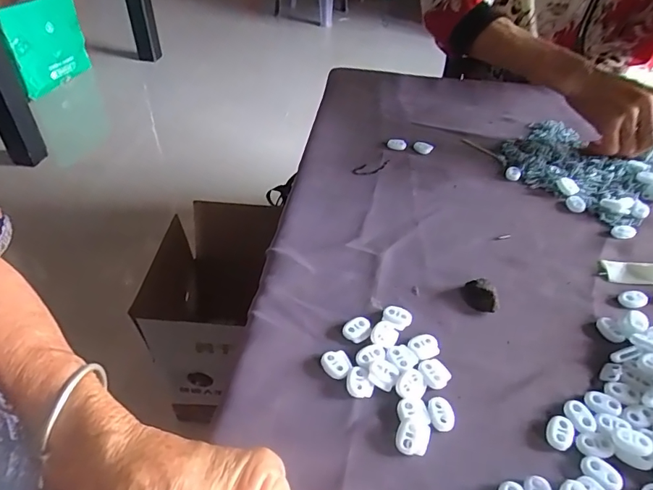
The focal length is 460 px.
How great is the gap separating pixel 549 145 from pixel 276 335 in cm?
39.2

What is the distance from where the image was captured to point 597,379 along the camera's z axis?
0.324 meters

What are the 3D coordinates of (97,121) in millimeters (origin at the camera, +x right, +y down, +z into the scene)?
(-956, -515, 1916)

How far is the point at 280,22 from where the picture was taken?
2.649 metres

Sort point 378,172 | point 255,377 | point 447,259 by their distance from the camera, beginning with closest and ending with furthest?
point 255,377 < point 447,259 < point 378,172

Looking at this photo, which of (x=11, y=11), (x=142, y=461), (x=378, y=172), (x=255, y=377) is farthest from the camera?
(x=11, y=11)

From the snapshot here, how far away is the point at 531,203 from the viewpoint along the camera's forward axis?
479mm

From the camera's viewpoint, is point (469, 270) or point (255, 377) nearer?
point (255, 377)

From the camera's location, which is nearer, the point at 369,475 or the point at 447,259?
the point at 369,475

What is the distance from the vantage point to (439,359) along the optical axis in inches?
13.23

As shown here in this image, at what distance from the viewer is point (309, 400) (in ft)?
1.031

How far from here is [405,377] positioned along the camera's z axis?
320 mm

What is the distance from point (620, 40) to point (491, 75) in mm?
178

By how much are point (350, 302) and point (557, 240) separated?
8.44 inches

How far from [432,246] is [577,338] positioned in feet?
0.457

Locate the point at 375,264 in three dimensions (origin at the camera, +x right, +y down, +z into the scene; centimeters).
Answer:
(4.3, 1.8, 40.8)

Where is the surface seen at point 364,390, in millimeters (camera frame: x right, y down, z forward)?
(26, 100, 315)

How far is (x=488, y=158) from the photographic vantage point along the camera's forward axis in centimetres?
53.8

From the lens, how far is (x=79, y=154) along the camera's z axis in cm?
193.3

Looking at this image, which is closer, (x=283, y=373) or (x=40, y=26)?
(x=283, y=373)

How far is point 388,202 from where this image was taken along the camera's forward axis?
477 mm

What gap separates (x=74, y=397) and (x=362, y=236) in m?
0.276

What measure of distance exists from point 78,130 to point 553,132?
190.6 centimetres
